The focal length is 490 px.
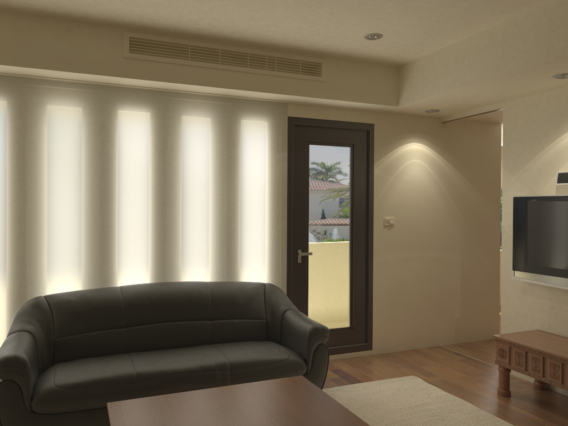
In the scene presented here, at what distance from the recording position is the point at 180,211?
14.5 ft

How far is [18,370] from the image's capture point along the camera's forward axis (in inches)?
119

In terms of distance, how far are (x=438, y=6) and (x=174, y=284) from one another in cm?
296

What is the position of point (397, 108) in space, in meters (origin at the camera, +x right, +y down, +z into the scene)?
(1.18, -1.08, 5.08)

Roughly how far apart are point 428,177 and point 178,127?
283 cm

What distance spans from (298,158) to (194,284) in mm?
1633

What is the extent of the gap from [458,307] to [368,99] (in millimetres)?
2662

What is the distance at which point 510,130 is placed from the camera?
15.3 ft

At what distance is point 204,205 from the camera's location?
177 inches

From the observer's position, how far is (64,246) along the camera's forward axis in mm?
4052

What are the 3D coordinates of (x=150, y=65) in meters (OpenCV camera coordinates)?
(-1.09, -1.21, 4.04)

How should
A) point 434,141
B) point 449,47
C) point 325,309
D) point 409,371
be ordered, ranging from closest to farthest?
point 449,47
point 409,371
point 325,309
point 434,141

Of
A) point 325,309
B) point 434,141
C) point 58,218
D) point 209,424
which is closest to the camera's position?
point 209,424

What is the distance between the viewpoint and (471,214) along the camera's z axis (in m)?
5.78

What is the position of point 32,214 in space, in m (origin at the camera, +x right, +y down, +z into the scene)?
(-2.02, 0.01, 3.96)

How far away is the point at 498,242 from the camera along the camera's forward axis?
5.95 m

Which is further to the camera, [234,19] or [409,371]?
[409,371]

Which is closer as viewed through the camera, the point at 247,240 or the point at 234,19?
the point at 234,19

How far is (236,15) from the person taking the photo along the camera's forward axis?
368 centimetres

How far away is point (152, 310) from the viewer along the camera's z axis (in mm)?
3929

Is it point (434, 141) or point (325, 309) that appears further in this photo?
point (434, 141)

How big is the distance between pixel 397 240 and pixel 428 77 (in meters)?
1.75

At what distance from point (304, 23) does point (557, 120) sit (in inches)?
91.3
